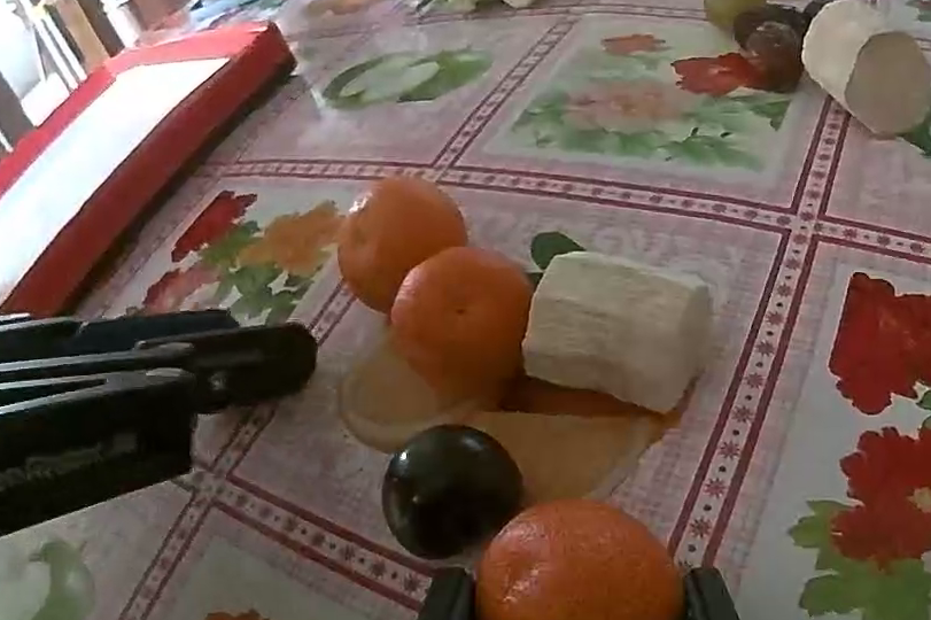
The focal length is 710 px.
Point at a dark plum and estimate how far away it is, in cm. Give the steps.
Location: (450, 489)
Edges: (397, 539), (499, 443)
Apparent size = √((499 − 397)² + (539 − 443)²) = 140 px
Real size ≈ 2.8 cm
Depth = focal length × real size ÷ apparent size = 710 × 2.8 ÷ 140 = 14.2 cm
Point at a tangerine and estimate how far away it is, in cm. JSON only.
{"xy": [580, 604], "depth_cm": 10.3}
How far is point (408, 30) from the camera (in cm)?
31.0
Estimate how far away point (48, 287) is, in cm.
22.5
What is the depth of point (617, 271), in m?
0.15
